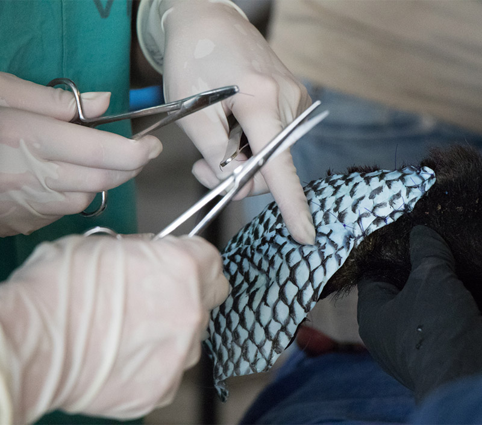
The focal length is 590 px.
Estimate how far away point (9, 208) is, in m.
0.416
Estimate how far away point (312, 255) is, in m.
0.394
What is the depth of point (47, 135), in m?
0.392
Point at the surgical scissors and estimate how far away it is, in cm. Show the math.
Location: (239, 175)
Edges: (85, 234), (328, 111)
Apparent size = sqrt((328 - 85)^2 + (234 - 111)^2) = 272 px
Real size ≈ 16.5 cm
Distance from the camera = focal length * real size / apparent size = 590 * 16.5 / 272 = 35.8 cm
